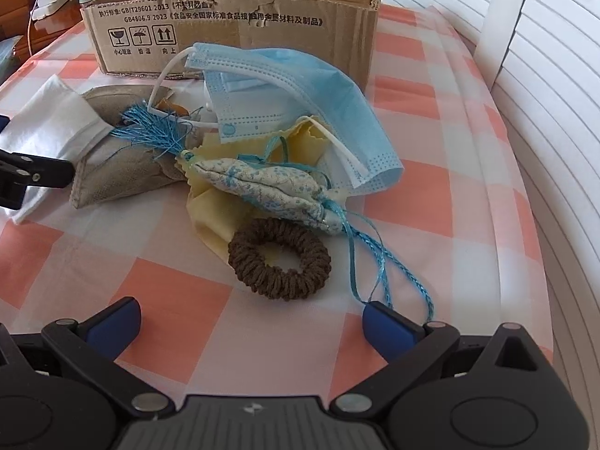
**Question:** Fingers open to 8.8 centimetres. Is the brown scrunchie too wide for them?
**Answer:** No.

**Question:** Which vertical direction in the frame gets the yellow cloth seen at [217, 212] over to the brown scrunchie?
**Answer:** Down.

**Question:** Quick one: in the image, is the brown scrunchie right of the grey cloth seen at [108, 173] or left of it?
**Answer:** Right.

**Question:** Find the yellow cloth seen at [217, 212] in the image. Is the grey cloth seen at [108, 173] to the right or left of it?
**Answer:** Left.

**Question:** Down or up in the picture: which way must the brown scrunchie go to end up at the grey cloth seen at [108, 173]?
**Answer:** Up.

